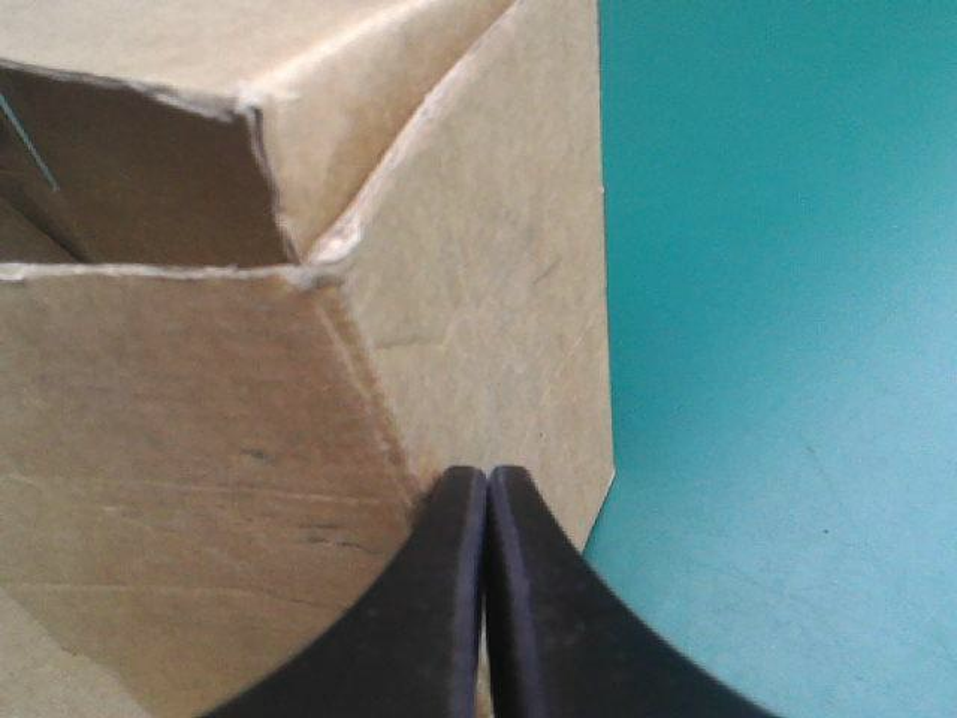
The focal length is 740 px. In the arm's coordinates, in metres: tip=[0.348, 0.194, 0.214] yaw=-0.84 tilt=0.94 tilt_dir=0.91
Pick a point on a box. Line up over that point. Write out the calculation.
Box: at (326, 295)
Going straight down, the gripper lands at: (578, 648)
Gap right in the image ≈ -0.007 m
Gap up in the image ≈ 0.010 m
Image right, in the arm's axes = (cos(yaw), sin(yaw)) = (cos(-0.84), sin(-0.84)) = (0.667, -0.745)
Image up, in the arm's axes = (-sin(yaw), cos(yaw)) = (0.745, 0.667)
Move = gap right * image right + gap up * image up = -0.007 * (0.667, -0.745) + 0.010 * (0.745, 0.667) = (0.003, 0.012) m
Goal = tip + move = (0.348, 0.194) + (0.003, 0.012) = (0.351, 0.206) m
Distance to move = sqrt(0.003^2 + 0.012^2) = 0.012 m
Already lined up (within 0.02 m)? 0.012 < 0.02, so yes
